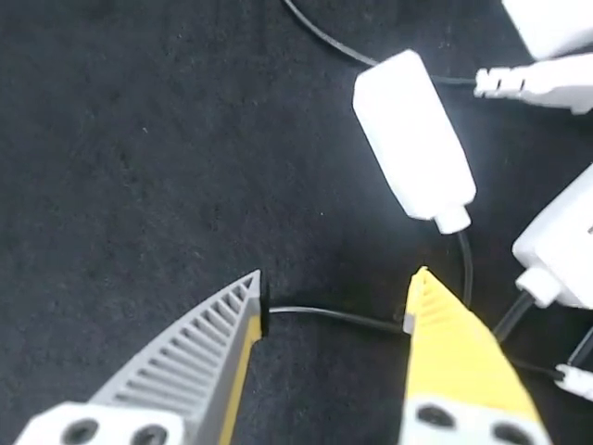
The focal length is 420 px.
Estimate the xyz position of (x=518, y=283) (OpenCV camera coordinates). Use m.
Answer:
(0.075, 0.021, 0.136)

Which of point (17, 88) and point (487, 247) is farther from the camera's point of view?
point (17, 88)

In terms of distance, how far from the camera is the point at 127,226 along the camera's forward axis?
0.163 metres

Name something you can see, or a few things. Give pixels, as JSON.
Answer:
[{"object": "thin black cable", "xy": [350, 319]}]

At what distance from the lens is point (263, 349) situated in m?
0.155

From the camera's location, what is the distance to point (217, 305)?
10.9cm

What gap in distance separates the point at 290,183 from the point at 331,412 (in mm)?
84

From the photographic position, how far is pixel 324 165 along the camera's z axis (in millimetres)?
156

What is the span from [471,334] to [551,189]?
0.082 metres

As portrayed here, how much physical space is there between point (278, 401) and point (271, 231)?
62 millimetres

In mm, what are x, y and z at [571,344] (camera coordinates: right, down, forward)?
(98, 44, 145)

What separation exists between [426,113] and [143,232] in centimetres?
11.0

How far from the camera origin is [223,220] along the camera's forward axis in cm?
15.9

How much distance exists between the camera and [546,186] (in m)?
0.148

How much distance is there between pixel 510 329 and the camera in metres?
0.142

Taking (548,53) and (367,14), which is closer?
(548,53)

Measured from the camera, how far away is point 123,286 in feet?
0.531
